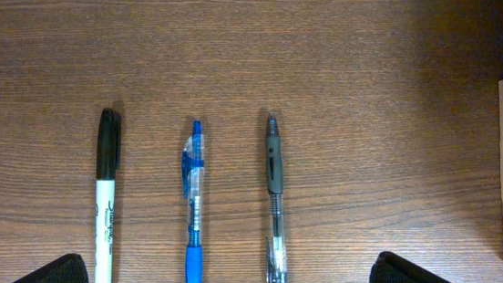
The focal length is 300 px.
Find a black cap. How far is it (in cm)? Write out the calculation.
Pixel: (109, 126)
Endpoints: (107, 179), (110, 109)
Size in the image = √((110 - 107)² + (179 - 109)²) = 70 px
True size ≈ 4.9 cm
Distance = focal length · true size / size in the image = 300 · 4.9 / 70 = 21.0 cm
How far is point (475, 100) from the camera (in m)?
0.22
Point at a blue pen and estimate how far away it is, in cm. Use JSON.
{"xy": [192, 155], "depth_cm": 20.8}
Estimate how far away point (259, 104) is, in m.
0.22
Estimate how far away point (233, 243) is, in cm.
21.5
